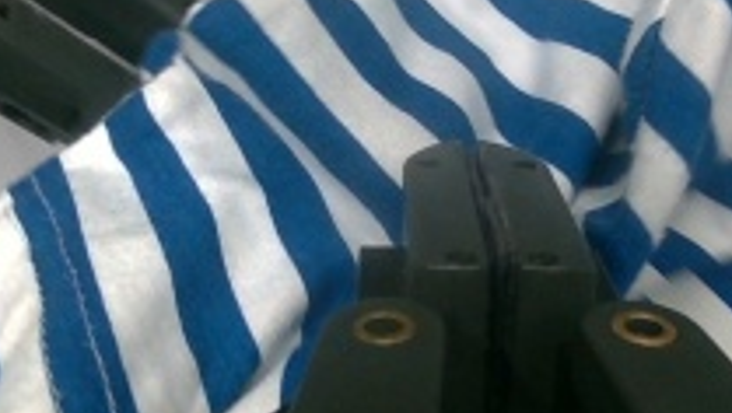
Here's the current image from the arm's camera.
how far away is point [411, 316] from the camera in this shot
(A) 131 millimeters
(B) 75 millimeters
(B)
What's the distance to point [698, 257] from the camera position?
(A) 145 millimeters
(B) 276 millimeters
(C) 522 millimeters
(D) 990 millimeters
(A)
closest to cam between point [383, 117] and point [85, 246]?
(A) point [85, 246]
(B) point [383, 117]
(A)
From this vantage point, how far off is point [316, 99]?
(A) 231 millimeters
(B) 51 millimeters
(C) 140 millimeters
(D) 84 millimeters
(C)
Which is farther from the spot the photo was taken from, point [12, 159] or point [467, 295]?
(A) point [467, 295]
(B) point [12, 159]
(B)
